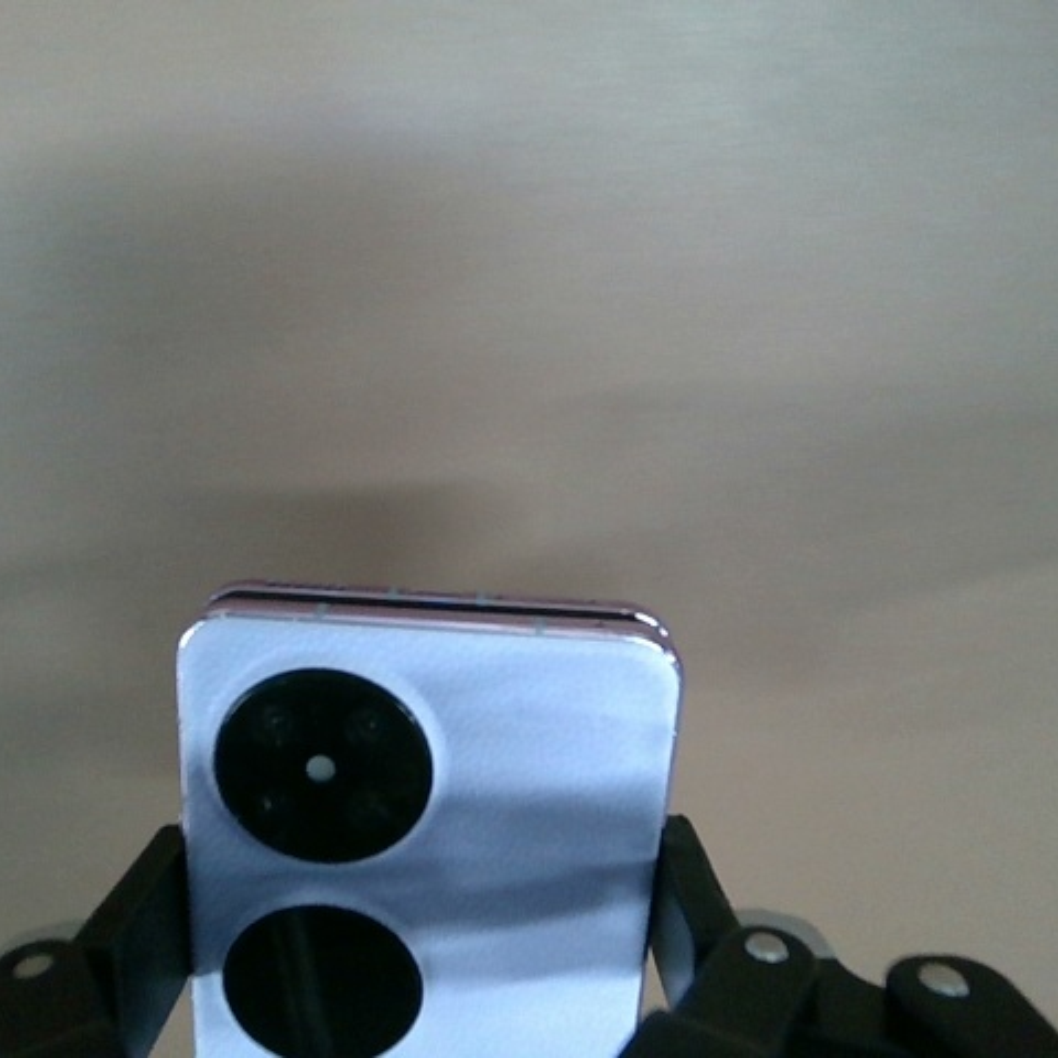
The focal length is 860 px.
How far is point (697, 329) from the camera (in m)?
0.21
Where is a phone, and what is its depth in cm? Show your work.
Pixel: (424, 776)
Edge pixels: (184, 819), (662, 819)
Size in pixels = 662 - 184 = 478 px
Actual size ~ 7.4 cm
Depth = focal length * actual size / size in pixels = 860 * 7.4 / 478 = 13.3 cm
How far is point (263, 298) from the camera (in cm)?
20.2
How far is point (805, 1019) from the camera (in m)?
0.10
